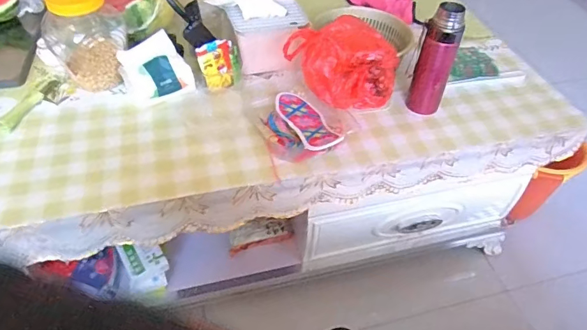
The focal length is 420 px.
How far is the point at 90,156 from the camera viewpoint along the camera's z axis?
76.4 centimetres

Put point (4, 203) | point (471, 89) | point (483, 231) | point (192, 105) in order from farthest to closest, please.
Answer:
point (483, 231)
point (471, 89)
point (192, 105)
point (4, 203)

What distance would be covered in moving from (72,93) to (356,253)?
73.1 cm

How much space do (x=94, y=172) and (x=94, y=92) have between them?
0.236 metres

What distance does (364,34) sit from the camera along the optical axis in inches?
30.11

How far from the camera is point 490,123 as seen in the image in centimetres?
86.6

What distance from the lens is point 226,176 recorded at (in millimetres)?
739

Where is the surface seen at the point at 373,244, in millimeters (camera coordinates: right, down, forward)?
(195, 195, 1030)

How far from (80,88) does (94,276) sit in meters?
0.408

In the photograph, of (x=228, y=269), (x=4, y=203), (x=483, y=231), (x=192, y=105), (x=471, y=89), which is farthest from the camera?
(x=483, y=231)

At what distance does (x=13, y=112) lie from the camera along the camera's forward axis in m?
0.827

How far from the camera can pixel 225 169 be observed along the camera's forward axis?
74.9 cm

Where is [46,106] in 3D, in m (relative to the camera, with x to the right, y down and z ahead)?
(-0.497, -0.117, 0.851)

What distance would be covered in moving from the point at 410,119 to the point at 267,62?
0.336 meters

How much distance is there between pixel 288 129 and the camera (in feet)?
2.595

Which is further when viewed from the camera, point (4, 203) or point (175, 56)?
point (175, 56)

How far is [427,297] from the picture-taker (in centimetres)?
111.9

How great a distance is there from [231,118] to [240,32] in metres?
0.189

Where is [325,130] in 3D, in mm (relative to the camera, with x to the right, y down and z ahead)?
(56, -61, 756)

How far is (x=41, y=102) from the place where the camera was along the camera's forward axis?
0.855 metres

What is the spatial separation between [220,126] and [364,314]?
61.9 centimetres

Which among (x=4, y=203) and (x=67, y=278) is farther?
(x=67, y=278)
